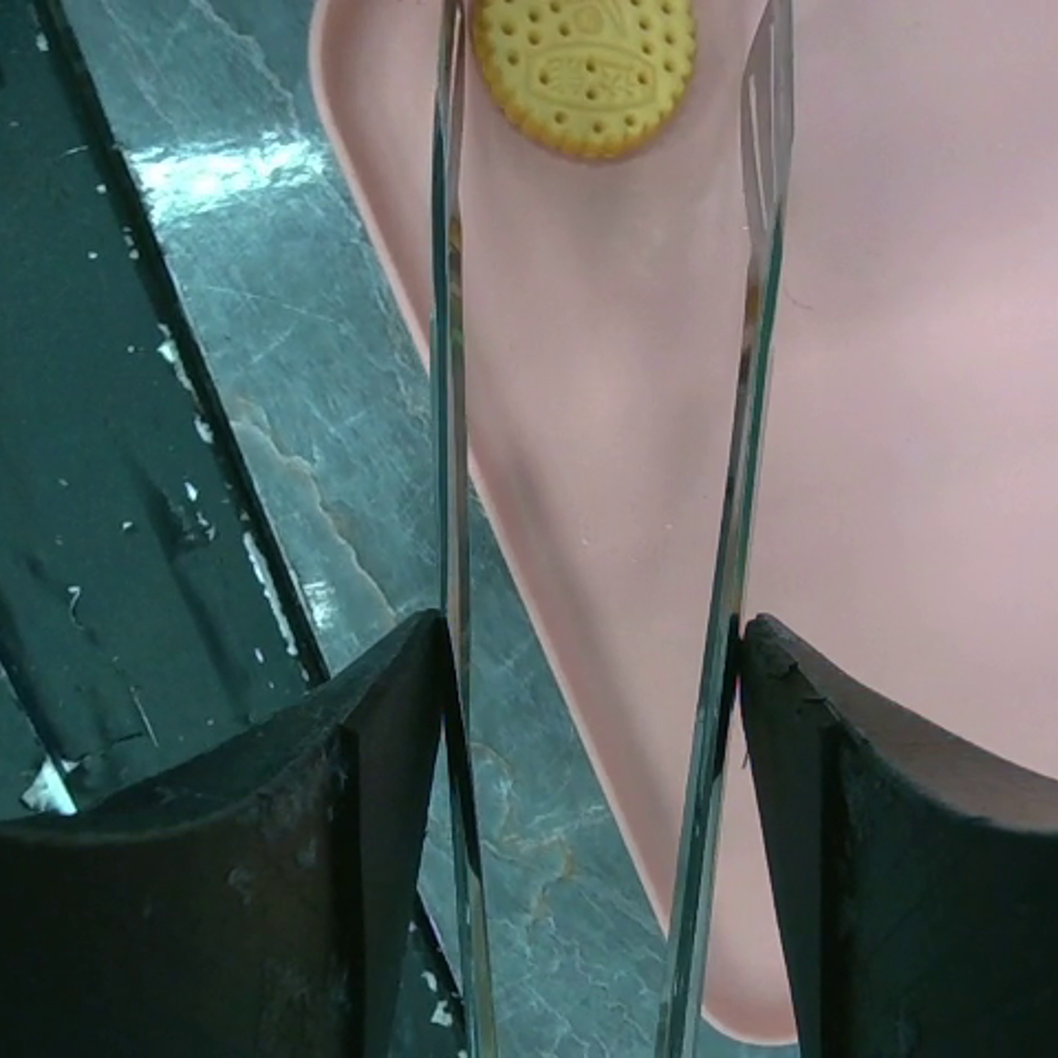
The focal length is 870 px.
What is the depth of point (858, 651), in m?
0.242
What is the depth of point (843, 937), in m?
0.090
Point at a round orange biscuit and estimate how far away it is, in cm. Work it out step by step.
Location: (589, 76)
Edge pixels: (486, 79), (688, 79)
Apparent size = 688 − 486 = 202 px
Physical size ≈ 4.4 cm
Distance from the camera = focal length × physical size / apparent size = 870 × 4.4 / 202 = 19.0 cm
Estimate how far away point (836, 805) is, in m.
0.092
